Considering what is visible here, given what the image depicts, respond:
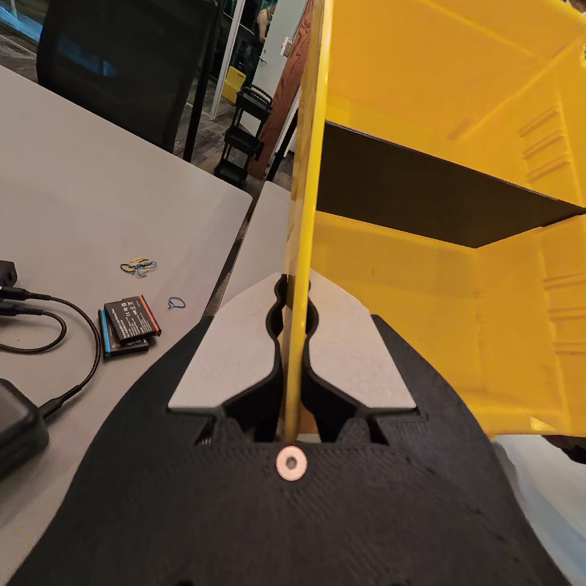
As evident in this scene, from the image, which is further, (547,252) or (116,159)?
(116,159)

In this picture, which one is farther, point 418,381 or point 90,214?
point 90,214

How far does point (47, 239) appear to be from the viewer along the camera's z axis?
30.9 cm

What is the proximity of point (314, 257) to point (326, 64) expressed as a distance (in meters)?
0.105

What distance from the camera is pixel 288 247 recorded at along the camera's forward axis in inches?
5.54

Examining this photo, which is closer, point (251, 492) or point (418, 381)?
point (251, 492)

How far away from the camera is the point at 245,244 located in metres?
0.412

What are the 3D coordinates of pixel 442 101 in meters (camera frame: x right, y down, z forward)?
(0.134, -0.172, 0.221)

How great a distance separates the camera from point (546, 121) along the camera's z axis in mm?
192

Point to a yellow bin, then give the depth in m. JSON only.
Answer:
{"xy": [444, 317], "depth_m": 0.205}

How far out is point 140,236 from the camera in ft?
1.272

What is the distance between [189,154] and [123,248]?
1543 mm

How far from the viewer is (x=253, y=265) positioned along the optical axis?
1.253ft

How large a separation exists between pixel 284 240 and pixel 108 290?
0.297 meters

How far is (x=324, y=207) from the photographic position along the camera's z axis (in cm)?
18.3

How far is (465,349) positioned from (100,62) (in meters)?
1.140

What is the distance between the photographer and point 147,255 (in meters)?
0.370

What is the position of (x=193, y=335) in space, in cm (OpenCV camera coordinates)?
(-3.4, 1.5, 8.5)
